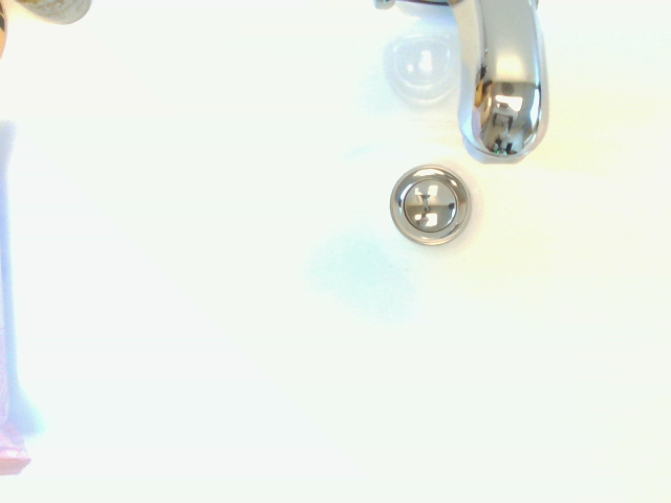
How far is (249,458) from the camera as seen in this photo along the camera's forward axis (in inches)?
15.50

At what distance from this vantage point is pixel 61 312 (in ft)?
1.330

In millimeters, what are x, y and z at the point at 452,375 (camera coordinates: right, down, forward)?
(71, 80, 393)

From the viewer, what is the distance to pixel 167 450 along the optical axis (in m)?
0.396

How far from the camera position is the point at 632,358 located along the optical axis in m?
0.390

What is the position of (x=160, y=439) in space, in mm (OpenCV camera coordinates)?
(-109, 120, 397)

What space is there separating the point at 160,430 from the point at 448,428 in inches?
6.98

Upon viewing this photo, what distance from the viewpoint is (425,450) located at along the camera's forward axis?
1.277 feet

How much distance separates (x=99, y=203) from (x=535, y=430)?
306 mm

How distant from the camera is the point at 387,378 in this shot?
0.394m

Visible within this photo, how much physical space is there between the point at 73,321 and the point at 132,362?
0.046m

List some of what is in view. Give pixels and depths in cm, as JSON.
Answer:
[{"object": "round metal drain", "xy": [430, 204], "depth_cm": 39.8}]

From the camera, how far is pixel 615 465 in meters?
0.385

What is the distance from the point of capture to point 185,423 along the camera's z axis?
39.7cm

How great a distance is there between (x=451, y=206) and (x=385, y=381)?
0.117 meters
